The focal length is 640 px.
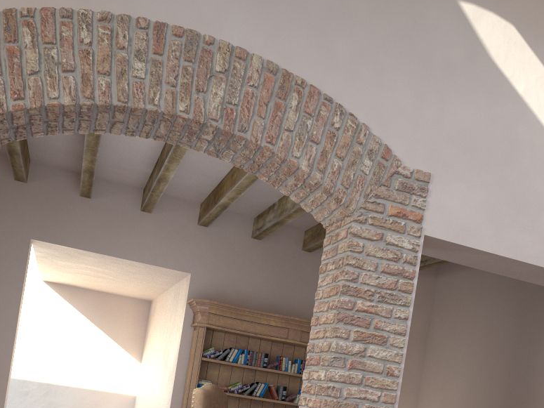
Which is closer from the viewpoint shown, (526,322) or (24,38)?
(24,38)

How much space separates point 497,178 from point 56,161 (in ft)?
12.2

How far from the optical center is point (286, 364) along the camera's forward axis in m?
6.01

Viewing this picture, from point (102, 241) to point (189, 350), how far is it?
49.0 inches

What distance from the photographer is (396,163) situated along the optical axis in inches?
145

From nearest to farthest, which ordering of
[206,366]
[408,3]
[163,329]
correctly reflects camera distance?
[408,3]
[206,366]
[163,329]

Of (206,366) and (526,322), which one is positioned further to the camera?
(206,366)

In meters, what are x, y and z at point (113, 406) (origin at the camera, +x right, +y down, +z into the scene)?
(-2.17, 2.66, 8.34)

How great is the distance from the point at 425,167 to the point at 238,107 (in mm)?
1092

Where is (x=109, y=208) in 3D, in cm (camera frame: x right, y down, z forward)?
(-146, 5, 606)

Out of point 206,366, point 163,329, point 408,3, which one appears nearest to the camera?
point 408,3

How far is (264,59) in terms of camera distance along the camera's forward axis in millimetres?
3572

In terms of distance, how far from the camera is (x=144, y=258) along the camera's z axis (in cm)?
604

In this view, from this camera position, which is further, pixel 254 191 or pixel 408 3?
pixel 254 191

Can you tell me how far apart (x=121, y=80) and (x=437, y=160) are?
1.73m

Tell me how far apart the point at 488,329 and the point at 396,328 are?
2.76 meters

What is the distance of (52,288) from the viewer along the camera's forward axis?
850cm

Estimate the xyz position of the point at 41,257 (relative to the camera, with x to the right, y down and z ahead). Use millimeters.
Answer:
(-2330, 537, 6658)

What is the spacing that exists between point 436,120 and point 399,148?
0.30 m

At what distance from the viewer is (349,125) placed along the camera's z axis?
363 cm

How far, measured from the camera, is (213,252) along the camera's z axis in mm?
6255

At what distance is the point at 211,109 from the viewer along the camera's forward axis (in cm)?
340

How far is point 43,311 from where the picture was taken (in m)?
8.40
